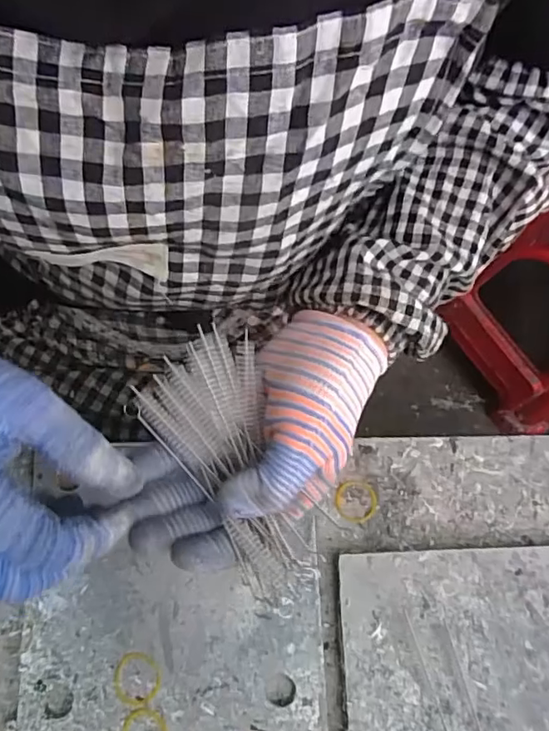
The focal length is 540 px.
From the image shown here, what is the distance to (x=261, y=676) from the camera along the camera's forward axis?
0.34 meters

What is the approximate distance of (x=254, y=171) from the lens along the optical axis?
0.723 feet

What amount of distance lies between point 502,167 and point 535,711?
334 millimetres

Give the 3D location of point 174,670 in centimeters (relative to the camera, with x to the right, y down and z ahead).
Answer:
(-6.4, 19.6, 33.1)

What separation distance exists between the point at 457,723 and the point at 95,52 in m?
0.41

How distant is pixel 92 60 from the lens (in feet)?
0.65

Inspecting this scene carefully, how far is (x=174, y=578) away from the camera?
35.0cm

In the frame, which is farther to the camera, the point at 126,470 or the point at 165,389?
the point at 165,389

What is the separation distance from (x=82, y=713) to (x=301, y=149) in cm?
34.1

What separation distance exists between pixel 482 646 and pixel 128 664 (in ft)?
0.75

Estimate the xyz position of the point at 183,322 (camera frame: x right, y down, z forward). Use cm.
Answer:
(-7.1, -3.2, 41.3)

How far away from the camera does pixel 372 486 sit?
1.283ft

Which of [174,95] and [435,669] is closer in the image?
[174,95]

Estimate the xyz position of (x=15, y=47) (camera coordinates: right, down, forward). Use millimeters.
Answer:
(-91, -111, 192)

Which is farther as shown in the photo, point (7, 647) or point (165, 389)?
point (7, 647)

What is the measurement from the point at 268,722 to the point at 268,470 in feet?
0.61

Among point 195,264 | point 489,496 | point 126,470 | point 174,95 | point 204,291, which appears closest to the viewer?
point 174,95

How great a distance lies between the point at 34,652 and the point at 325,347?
0.868 feet

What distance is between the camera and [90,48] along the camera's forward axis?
19.8 centimetres

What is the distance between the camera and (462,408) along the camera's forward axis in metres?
1.16

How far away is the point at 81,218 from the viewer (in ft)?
0.74

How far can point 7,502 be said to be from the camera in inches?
8.30

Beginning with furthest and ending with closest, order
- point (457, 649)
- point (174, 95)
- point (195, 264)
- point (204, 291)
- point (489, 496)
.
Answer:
point (489, 496) > point (457, 649) > point (204, 291) > point (195, 264) > point (174, 95)
